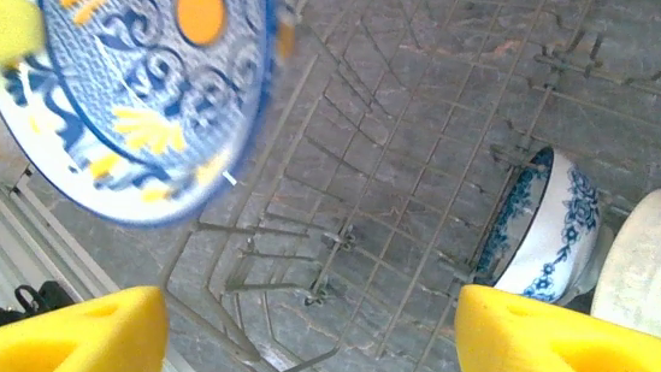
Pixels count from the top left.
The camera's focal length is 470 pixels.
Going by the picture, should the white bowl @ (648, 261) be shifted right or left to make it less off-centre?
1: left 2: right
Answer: 1
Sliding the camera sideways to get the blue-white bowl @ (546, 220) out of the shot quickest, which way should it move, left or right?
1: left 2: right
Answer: 1
